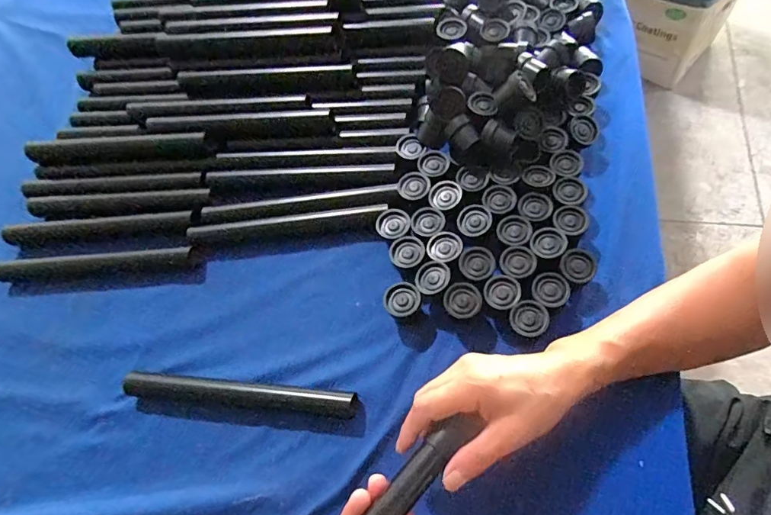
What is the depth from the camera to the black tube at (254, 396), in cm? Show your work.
Edges: (122, 384), (359, 408)
Actual size across the view ≈ 22.5 cm
Size in the image = √((359 − 122)² + (408 − 384)²) = 238 px
Focal length ≈ 440 px
Distance = focal length × actual size ÷ size in the image = 440 × 22.5 ÷ 238 = 41.6 cm
